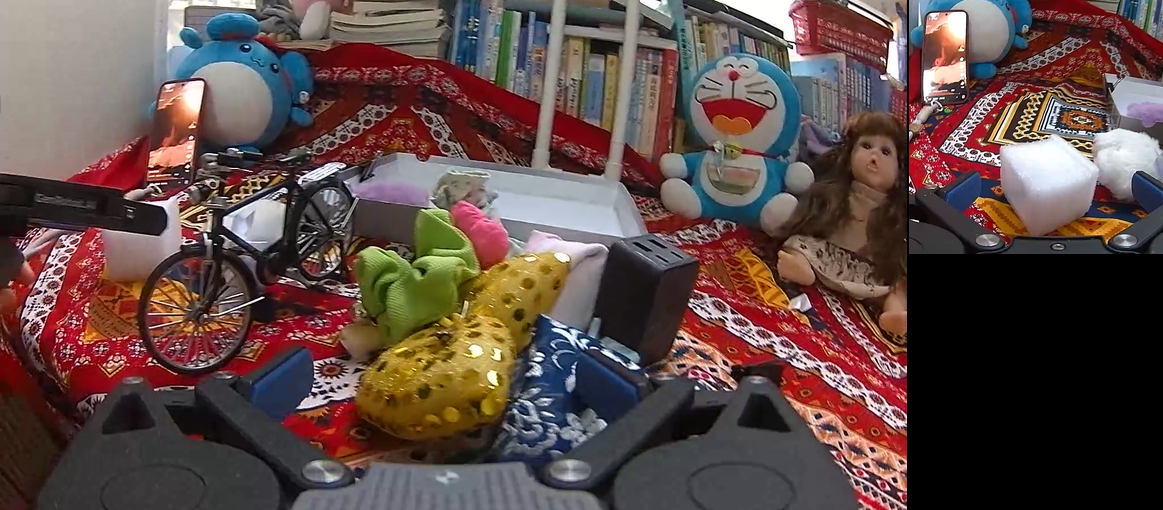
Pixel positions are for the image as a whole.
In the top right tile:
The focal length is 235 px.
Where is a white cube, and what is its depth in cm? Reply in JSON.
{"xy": [1048, 185], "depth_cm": 14.8}
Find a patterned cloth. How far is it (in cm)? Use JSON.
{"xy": [1028, 106], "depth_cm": 34.2}
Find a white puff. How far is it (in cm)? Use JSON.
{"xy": [1125, 160], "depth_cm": 20.0}
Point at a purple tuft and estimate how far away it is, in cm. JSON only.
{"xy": [1150, 113], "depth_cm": 30.7}
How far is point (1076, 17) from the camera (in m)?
0.492
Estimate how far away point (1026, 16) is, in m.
0.480
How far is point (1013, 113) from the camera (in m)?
0.322
